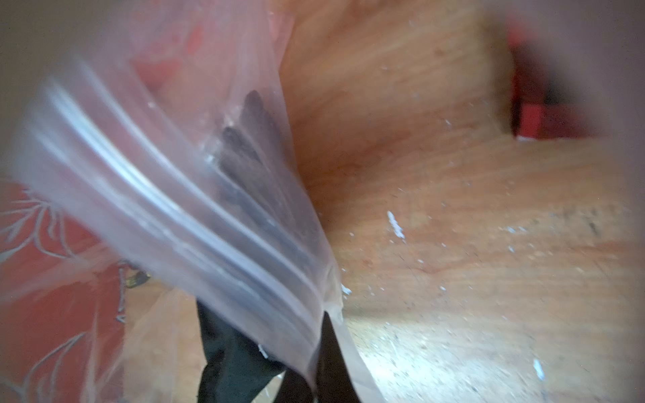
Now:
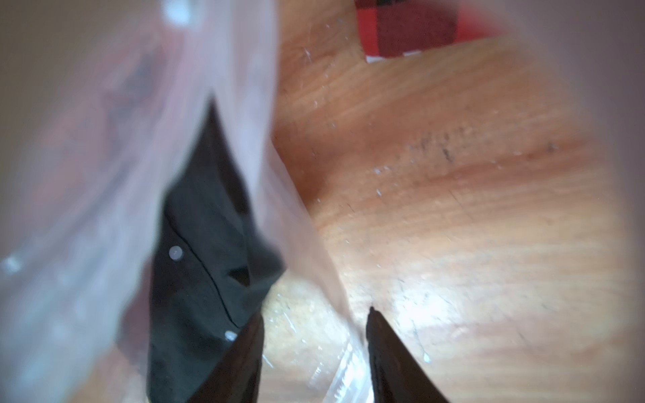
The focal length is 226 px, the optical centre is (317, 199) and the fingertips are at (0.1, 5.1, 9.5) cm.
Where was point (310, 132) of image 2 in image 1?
[442, 185]
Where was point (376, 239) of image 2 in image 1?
[504, 292]
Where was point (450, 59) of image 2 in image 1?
[600, 146]
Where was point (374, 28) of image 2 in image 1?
[537, 119]
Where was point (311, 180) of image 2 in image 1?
[438, 226]
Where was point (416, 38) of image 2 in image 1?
[576, 130]
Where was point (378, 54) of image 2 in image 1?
[532, 136]
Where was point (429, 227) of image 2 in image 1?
[568, 292]
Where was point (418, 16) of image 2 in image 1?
[582, 116]
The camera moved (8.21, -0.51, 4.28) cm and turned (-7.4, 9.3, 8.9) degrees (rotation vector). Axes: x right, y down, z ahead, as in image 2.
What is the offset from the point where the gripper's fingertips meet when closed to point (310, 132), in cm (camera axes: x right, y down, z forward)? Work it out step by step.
Same point in image 1: (442, 185)
Lens distortion: small
Corrected for the turn = (442, 185) rotated by (7.4, -9.3, -8.9) degrees = (394, 142)
Parallax in x = 394 - 310 = 84 px
Pixels from centre = 394 - 317 = 77 px
Depth = (focal length * move right - pixels from centre * move ahead) / parallax = (226 * 8.21 - 77 * 4.28) / 84 = (1855.46 - 329.56) / 84 = 1525.9 / 84 = 18.2 cm
Right of the camera: about -0.5 cm
Down from the camera: about -5.0 cm
Offset = (right, down, depth) - fingertips = (-0.5, -5.0, 18.2) - (0.1, 5.1, 9.5) = (-0.6, -10.1, 8.7) cm
Is that point where the fingertips would close? no
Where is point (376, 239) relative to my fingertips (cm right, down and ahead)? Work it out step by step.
Same point in image 1: (504, 292)
Lens distortion: small
Corrected for the turn = (504, 292) rotated by (7.4, -9.3, -8.9) degrees = (452, 229)
Parallax in x = 452 - 376 = 76 px
Pixels from centre = 452 - 317 = 135 px
Depth = (focal length * move right - pixels from centre * move ahead) / parallax = (226 * 8.21 - 135 * 4.28) / 76 = (1855.46 - 577.8) / 76 = 1277.66 / 76 = 16.8 cm
Right of the camera: about 4.4 cm
Down from the camera: about 2.8 cm
Offset = (right, down, depth) - fingertips = (4.4, 2.8, 16.8) - (0.1, 5.1, 9.5) = (4.3, -2.3, 7.3) cm
Is that point where the fingertips would close? no
